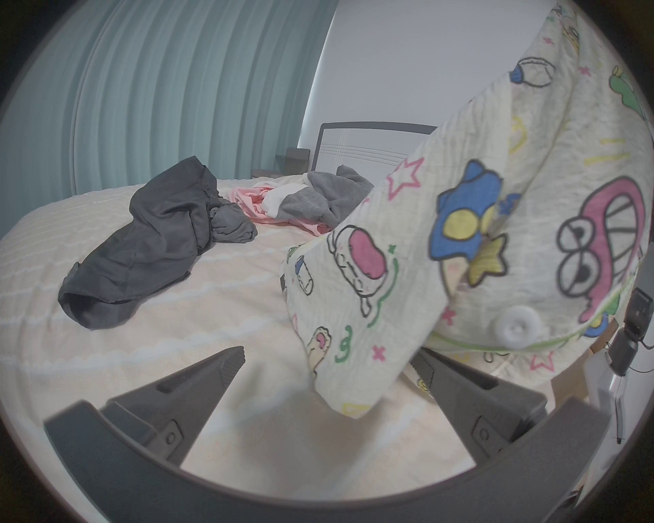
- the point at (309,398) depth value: 12.1 centimeters.
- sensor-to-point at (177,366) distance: 11.0 centimeters.
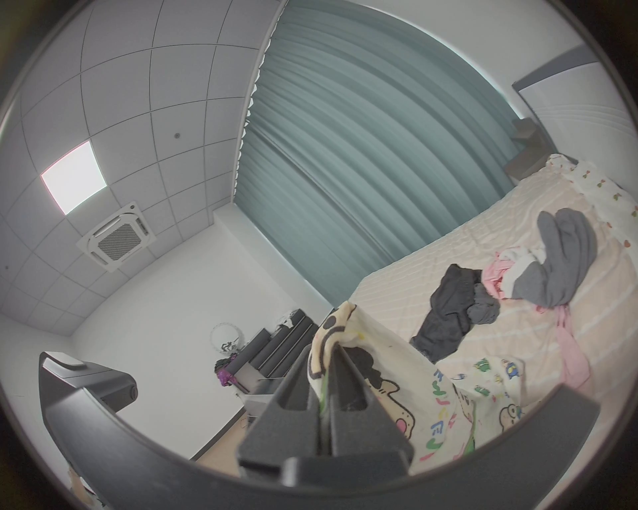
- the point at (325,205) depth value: 194.2 centimeters.
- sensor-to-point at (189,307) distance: 237.8 centimeters.
